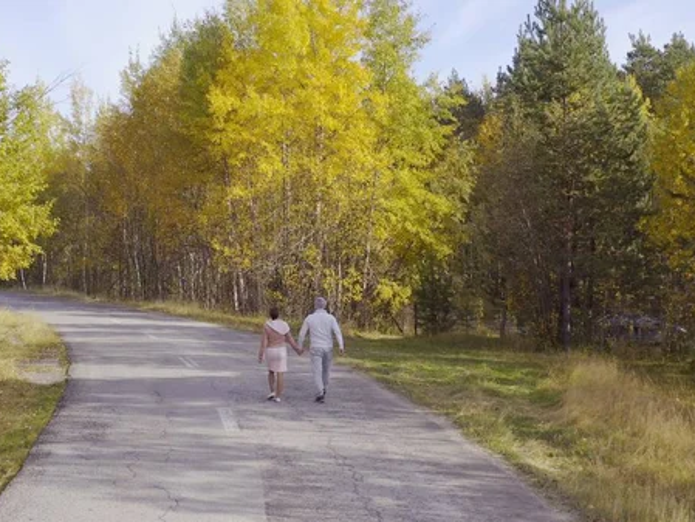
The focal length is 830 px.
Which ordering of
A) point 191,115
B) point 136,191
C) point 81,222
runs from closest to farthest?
1. point 191,115
2. point 136,191
3. point 81,222

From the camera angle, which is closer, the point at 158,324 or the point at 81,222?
the point at 158,324

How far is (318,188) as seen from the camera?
2780cm

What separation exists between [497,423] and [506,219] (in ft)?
53.0

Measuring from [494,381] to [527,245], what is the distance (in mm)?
10724

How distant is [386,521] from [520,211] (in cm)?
2152

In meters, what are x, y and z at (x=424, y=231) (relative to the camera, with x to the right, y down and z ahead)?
(2.81, -1.07, 30.24)

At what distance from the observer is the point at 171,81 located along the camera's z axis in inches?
1494

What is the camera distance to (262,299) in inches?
1237

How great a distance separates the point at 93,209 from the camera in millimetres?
56265

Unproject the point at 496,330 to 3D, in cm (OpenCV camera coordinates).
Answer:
(783, 367, 4396)

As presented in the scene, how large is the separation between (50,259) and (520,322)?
55098 millimetres

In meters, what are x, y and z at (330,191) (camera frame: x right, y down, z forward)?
(-0.57, -2.33, 27.84)

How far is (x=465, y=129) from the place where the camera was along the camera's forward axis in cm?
5411

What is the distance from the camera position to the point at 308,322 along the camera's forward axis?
14045 millimetres

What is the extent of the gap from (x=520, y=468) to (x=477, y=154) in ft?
116

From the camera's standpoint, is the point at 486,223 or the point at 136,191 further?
the point at 136,191

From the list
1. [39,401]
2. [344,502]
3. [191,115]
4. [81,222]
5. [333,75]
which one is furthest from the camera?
[81,222]

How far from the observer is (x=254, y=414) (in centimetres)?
1257

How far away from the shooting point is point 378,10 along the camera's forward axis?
1154 inches

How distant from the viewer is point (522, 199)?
2778cm

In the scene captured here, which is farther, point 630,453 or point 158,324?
point 158,324

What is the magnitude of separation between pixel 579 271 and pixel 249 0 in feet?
53.1
